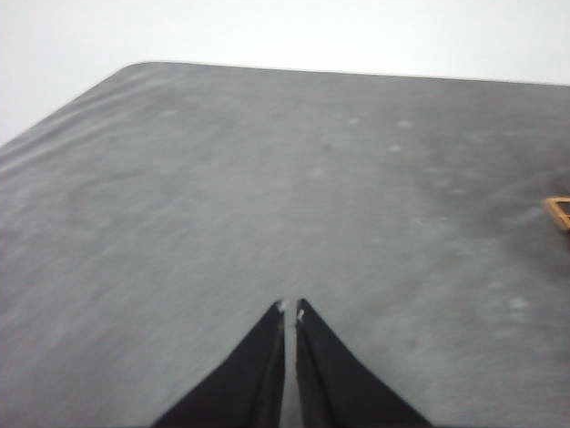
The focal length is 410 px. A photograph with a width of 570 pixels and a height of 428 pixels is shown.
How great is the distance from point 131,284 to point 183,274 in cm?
3.5

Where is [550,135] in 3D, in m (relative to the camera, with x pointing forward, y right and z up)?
(0.501, 0.323, 0.096)

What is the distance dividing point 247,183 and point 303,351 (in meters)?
0.31

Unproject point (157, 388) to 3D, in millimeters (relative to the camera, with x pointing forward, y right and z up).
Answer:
(227, -69, -95)

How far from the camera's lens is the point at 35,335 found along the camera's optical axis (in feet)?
0.84

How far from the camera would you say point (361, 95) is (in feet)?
1.99

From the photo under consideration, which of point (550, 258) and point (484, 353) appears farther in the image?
point (550, 258)

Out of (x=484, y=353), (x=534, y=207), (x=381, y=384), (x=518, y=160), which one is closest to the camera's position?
(x=381, y=384)

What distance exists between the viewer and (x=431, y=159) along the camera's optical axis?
44.6cm

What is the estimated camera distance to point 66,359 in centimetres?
24.1

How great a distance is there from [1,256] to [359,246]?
0.27 m

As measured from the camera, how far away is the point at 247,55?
0.69 metres

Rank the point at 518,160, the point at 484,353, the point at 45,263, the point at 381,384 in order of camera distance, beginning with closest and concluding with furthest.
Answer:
the point at 381,384, the point at 484,353, the point at 45,263, the point at 518,160

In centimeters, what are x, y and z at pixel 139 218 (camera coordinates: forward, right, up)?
(35.4, -12.3, -0.3)

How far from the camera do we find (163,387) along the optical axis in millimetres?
227

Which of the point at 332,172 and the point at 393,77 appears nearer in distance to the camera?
the point at 332,172

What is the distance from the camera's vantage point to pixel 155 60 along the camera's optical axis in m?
0.72

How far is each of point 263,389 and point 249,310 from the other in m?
0.19

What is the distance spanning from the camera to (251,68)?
704 mm

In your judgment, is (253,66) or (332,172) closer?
(332,172)

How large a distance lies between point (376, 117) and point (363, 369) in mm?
493

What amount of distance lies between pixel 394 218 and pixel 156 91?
16.45 inches

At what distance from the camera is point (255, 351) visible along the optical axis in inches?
3.61
